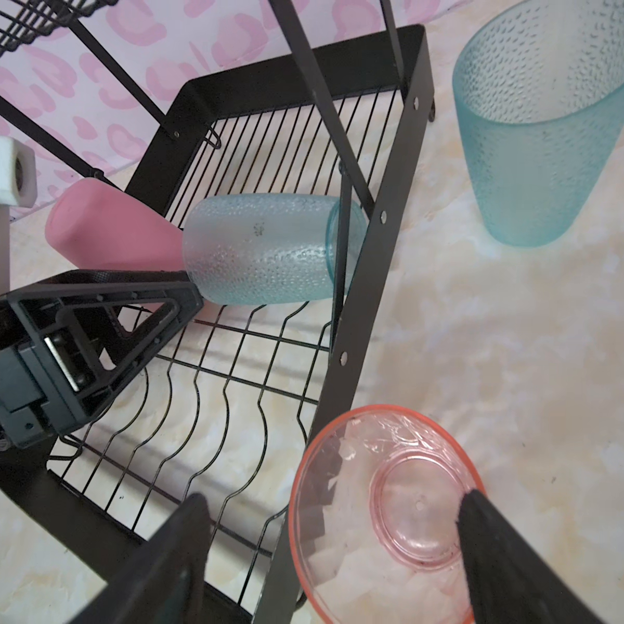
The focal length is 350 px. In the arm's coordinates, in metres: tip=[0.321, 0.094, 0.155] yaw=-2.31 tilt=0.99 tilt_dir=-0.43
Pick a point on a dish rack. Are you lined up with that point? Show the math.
Dish rack: at (293, 369)
Spot straight below the gripper: (426, 502)
Offset right in the picture ≈ -0.093 m
Offset up in the picture ≈ 0.090 m
Picture right, in the arm's axes = (cos(yaw), sin(yaw)) = (cos(-2.31), sin(-2.31)) = (-0.674, -0.739)
Picture up, in the arm's axes = (-sin(yaw), cos(yaw)) = (0.739, -0.674)
Move = offset right × picture right + offset up × picture up = -0.093 × (-0.674, -0.739) + 0.090 × (0.739, -0.674) = (0.129, 0.008) m
New position = tip + move = (0.321, 0.094) + (0.129, 0.008) = (0.450, 0.102) m
Distance to move = √(0.129² + 0.008²) = 0.129 m
Lined up (within 0.02 m)? 0.129 ≥ 0.02, so no
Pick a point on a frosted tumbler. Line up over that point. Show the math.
Frosted tumbler: at (549, 70)
Spot straight below the gripper: (426, 502)
Offset right in the picture ≈ 0.109 m
Offset up in the picture ≈ 0.202 m
Picture right, in the arm's axes = (cos(yaw), sin(yaw)) = (cos(-2.31), sin(-2.31)) = (-0.674, -0.739)
Picture up, in the arm's axes = (-sin(yaw), cos(yaw)) = (0.739, -0.674)
Move = offset right × picture right + offset up × picture up = 0.109 × (-0.674, -0.739) + 0.202 × (0.739, -0.674) = (0.076, -0.217) m
New position = tip + move = (0.321, 0.094) + (0.076, -0.217) = (0.397, -0.123) m
Distance to move = √(0.076² + (-0.217)²) = 0.230 m
Lined up to begin with (within 0.02 m)? 0.230 ≥ 0.02, so no
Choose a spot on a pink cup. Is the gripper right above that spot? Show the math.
Pink cup: at (105, 230)
Spot straight below the gripper: (426, 502)
Offset right in the picture ≈ -0.194 m
Offset up in the picture ≈ 0.174 m
Picture right, in the arm's axes = (cos(yaw), sin(yaw)) = (cos(-2.31), sin(-2.31)) = (-0.674, -0.739)
Picture up, in the arm's axes = (-sin(yaw), cos(yaw)) = (0.739, -0.674)
Move = offset right × picture right + offset up × picture up = -0.194 × (-0.674, -0.739) + 0.174 × (0.739, -0.674) = (0.259, 0.026) m
New position = tip + move = (0.321, 0.094) + (0.259, 0.026) = (0.580, 0.120) m
Distance to move = √(0.259² + 0.026²) = 0.260 m
Lined up (within 0.02 m)? 0.260 ≥ 0.02, so no
